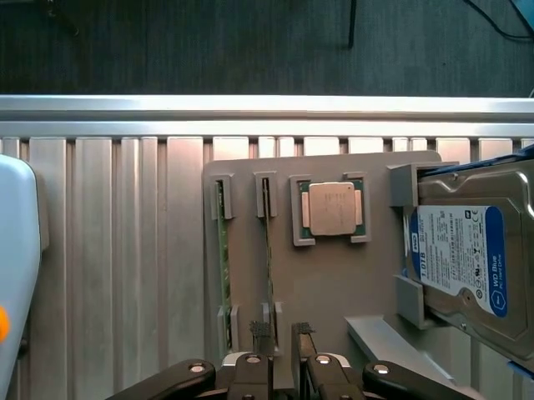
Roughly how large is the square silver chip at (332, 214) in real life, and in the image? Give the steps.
Physical size ≈ 4.3 cm
Endpoints: (331, 182), (333, 235)
Size in pixels = √((333 − 331)² + (235 − 182)²) = 53 px
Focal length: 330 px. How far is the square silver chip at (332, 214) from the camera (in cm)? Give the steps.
Distance from the camera = focal length × physical size ÷ size in pixels = 330 × 4.3 ÷ 53 = 26.8 cm
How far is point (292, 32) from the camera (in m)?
1.158
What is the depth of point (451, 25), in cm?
119.5
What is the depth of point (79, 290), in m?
0.285
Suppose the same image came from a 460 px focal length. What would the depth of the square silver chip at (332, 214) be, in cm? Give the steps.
Distance from the camera = focal length × physical size ÷ size in pixels = 460 × 4.3 ÷ 53 = 37.3 cm
